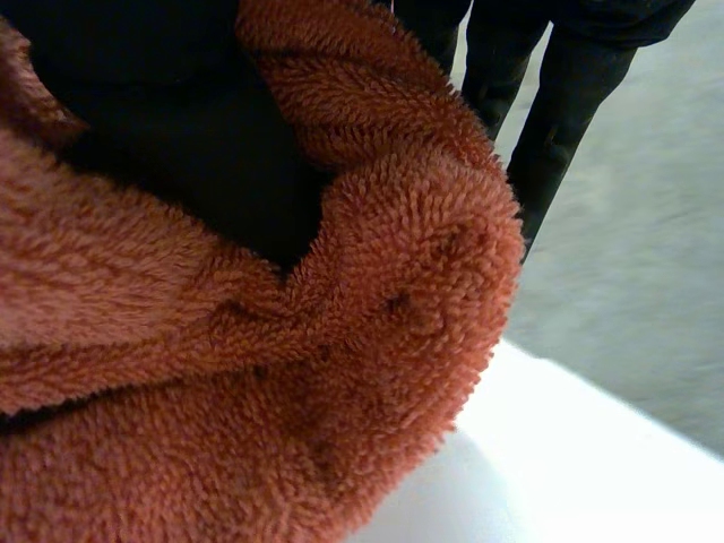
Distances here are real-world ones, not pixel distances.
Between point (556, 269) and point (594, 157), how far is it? About 5.2 inches.
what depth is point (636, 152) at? About 19.8 inches.
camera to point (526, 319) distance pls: About 20.8 inches.
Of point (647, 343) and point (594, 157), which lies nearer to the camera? Point (594, 157).
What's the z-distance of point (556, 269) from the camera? About 20.5 inches.
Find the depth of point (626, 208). About 20.4 inches.
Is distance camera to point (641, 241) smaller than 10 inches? Nope.
